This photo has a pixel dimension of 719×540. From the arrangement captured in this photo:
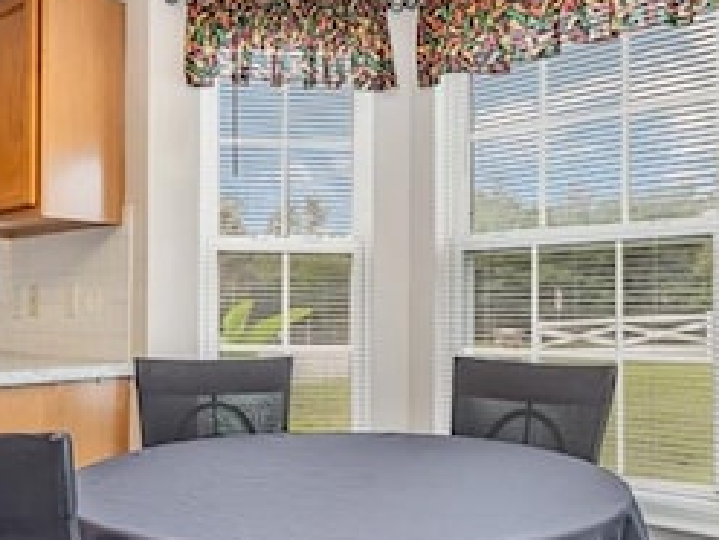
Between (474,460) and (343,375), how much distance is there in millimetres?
1223

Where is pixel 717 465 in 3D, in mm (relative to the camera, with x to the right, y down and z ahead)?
(1027, 571, 2180)

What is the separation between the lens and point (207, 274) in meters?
2.79

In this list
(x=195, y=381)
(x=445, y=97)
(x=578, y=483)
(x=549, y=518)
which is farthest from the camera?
(x=445, y=97)

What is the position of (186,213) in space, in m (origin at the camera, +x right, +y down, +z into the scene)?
(-0.63, -0.20, 2.80)

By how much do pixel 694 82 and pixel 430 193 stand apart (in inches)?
35.4

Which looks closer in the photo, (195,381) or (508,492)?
(508,492)

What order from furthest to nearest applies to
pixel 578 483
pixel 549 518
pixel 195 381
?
pixel 195 381, pixel 578 483, pixel 549 518

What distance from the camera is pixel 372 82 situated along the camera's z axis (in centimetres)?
281

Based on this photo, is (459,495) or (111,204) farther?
(111,204)

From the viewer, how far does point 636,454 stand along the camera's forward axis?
2.33 metres

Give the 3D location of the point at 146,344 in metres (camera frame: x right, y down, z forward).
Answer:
(-0.78, 0.28, 2.73)

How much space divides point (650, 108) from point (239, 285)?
1.49 meters

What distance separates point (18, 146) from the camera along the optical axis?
272cm

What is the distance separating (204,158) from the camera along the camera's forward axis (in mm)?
2817

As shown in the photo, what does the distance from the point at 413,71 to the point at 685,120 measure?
3.23 feet

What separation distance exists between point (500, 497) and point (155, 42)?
7.18 ft

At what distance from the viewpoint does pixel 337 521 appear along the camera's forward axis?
1161 mm

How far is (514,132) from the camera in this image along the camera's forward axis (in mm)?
2648

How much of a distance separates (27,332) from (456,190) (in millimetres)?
1956

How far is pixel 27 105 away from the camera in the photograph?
2703 mm

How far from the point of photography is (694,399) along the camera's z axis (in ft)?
7.32

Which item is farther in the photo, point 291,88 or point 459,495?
point 291,88
